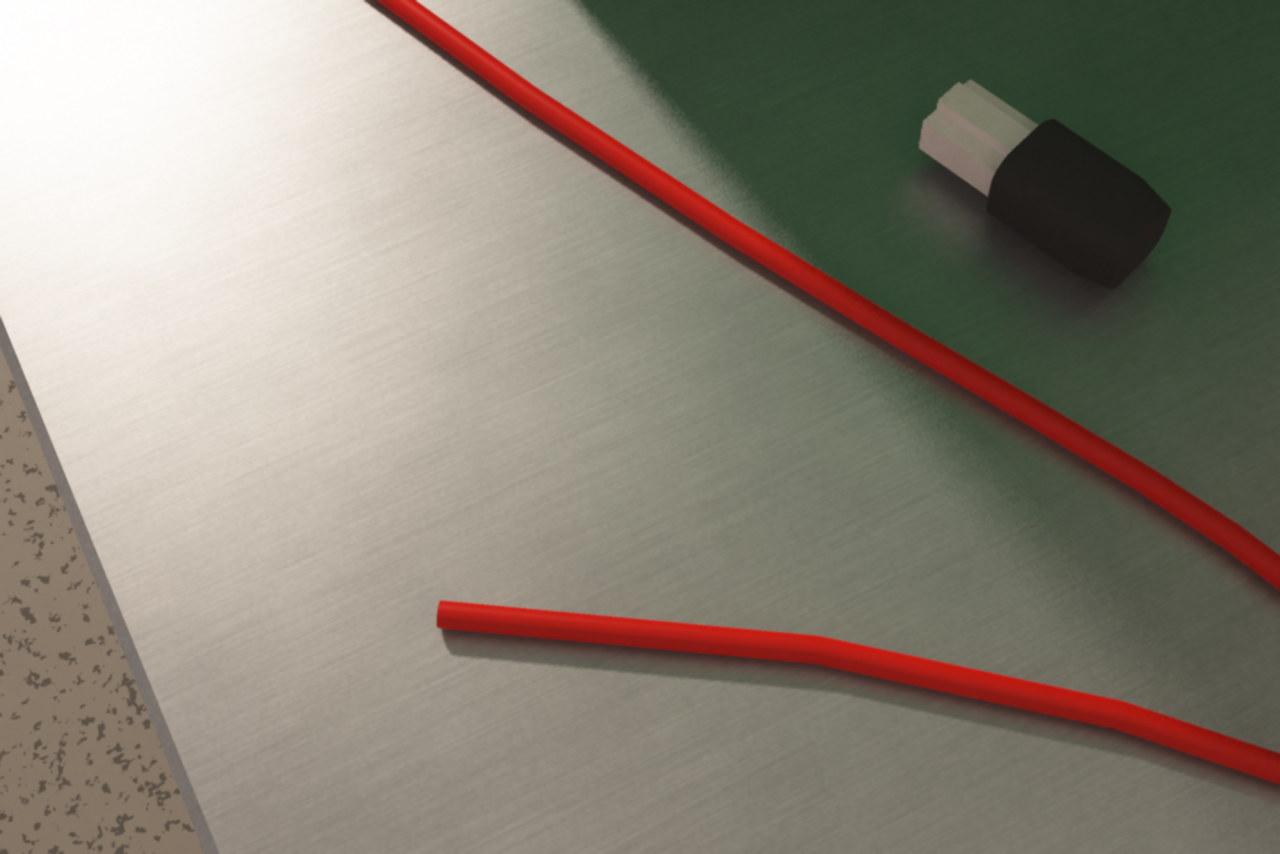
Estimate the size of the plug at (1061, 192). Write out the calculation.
True size: about 4.0 cm
Edge pixels: (937, 105), (1148, 254)
Size in the image = sqrt((1148 - 937)^2 + (254 - 105)^2) = 258 px
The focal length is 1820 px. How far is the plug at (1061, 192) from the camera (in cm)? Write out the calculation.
Distance from the camera = focal length * true size / size in the image = 1820 * 4.0 / 258 = 28.2 cm
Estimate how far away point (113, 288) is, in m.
0.286
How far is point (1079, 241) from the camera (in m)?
0.272
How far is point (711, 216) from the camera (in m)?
0.285
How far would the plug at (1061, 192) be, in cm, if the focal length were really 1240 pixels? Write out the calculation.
Distance from the camera = focal length * true size / size in the image = 1240 * 4.0 / 258 = 19.2 cm
